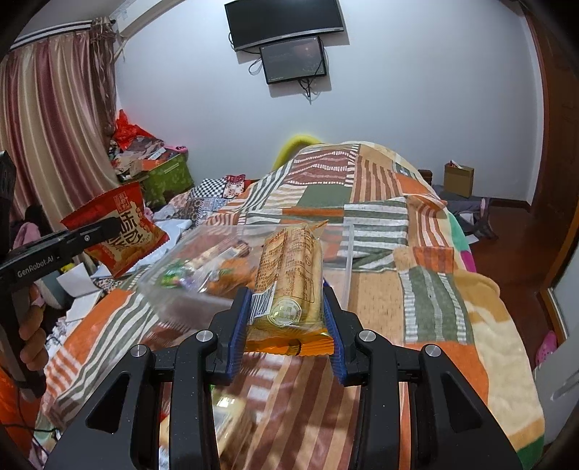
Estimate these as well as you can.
What depth would a depth sensor at the camera report for the spot at x=321, y=324? (Unit: centimeters) A rough figure will do. Write numbers in words. Nine centimetres
Distance of the spot at x=233, y=250 from the lens? (Unit: centimeters) A rough figure will do. Write numbers in words. Thirty-one centimetres
Using depth, how far is the spot at x=233, y=250 from the spot at x=270, y=122? (Unit: centimeters) A rough figure will do. Write numbers in words. One hundred forty-one centimetres
Quick one: depth of the spot at x=330, y=119? (Unit: centimeters) A rough figure will do. Write numbers in words. One hundred thirty-three centimetres
Camera-to-spot at x=264, y=332 range? (Unit: centimeters) A rough figure will do. Write numbers in words. Nine centimetres
What distance is there between the spot at x=239, y=220 and the spot at x=264, y=332? (Unit: centimeters) A rough figure will do. Write numbers in words. Thirty-nine centimetres
Which object, the spot at x=219, y=309 or the spot at x=239, y=220, has more distance to the camera? The spot at x=239, y=220
